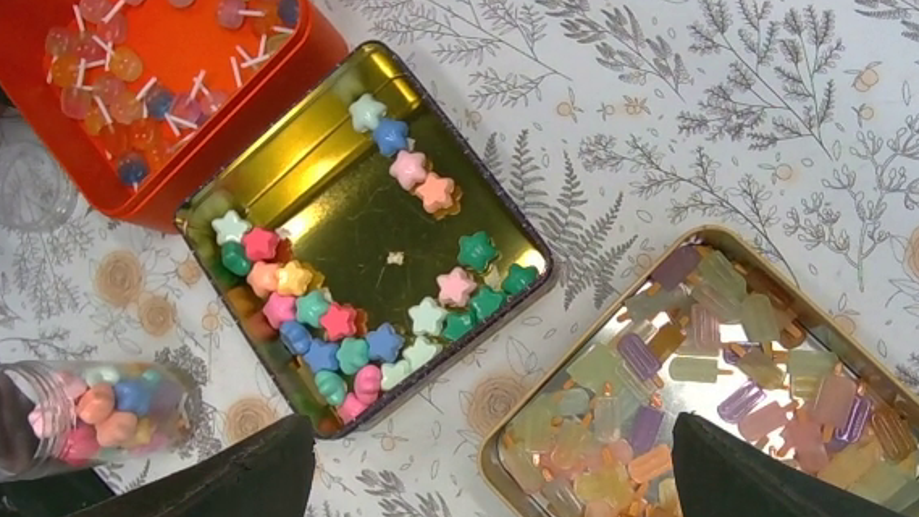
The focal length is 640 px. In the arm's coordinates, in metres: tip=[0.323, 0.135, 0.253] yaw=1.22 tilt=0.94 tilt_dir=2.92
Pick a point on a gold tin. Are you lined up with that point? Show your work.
Gold tin: pixel (314, 180)
Going straight down, the gripper lands at: (572, 402)
Error right in the picture: about -0.166 m
Error up in the picture: about 0.144 m
Picture right, in the arm's axes = (cos(yaw), sin(yaw)) = (cos(1.22), sin(1.22)) = (0.344, 0.939)
Picture up, in the arm's axes = (-sin(yaw), cos(yaw)) = (-0.939, 0.344)
Move = error right * picture right + error up * picture up = -0.166 * (0.344, 0.939) + 0.144 * (-0.939, 0.344) = (-0.192, -0.106) m
Target = tip + move = (0.323, 0.135) + (-0.192, -0.106) = (0.131, 0.029) m
Distance to move = sqrt((-0.192)^2 + (-0.106)^2) = 0.219 m
Lined up (within 0.02 m)? 0.219 >= 0.02, so no
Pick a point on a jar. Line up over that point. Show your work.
Jar: pixel (58, 417)
Going straight down, the gripper lands at: (572, 402)
Error right in the picture: about -0.279 m
Error up in the picture: about -0.008 m
Picture right, in the arm's axes = (cos(yaw), sin(yaw)) = (cos(1.22), sin(1.22)) = (0.344, 0.939)
Picture up, in the arm's axes = (-sin(yaw), cos(yaw)) = (-0.939, 0.344)
Move = error right * picture right + error up * picture up = -0.279 * (0.344, 0.939) + (-0.008) * (-0.939, 0.344) = (-0.088, -0.265) m
Target = tip + move = (0.323, 0.135) + (-0.088, -0.265) = (0.235, -0.130) m
Distance to move = sqrt((-0.088)^2 + (-0.265)^2) = 0.279 m
Lined up before the move (within 0.02 m)? 0.279 >= 0.02, so no
